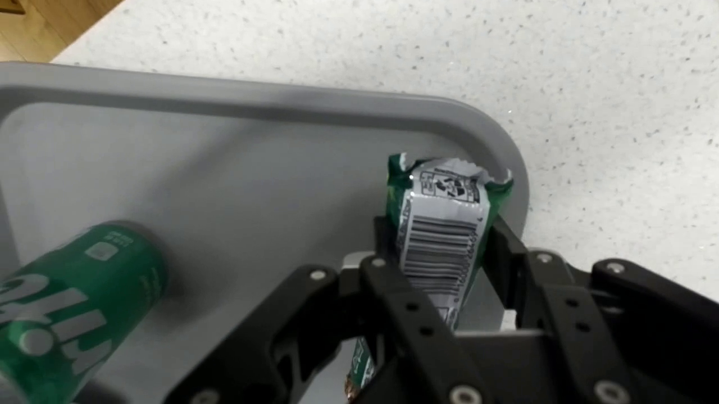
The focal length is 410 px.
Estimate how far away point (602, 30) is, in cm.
19.8
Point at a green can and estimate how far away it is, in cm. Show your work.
Pixel: (85, 309)
Opposite edges: (24, 266), (118, 347)
Span in pixels = √((118 - 24)² + (347 - 266)²) = 124 px
Actual span ≈ 5.4 cm
Distance from the camera = focal length × actual span / span in pixels = 410 × 5.4 / 124 = 17.9 cm
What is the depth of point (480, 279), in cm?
23.7
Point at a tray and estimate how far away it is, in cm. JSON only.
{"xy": [253, 163], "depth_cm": 22.1}
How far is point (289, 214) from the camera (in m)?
0.231
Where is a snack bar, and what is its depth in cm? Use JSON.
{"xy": [443, 242], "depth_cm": 15.1}
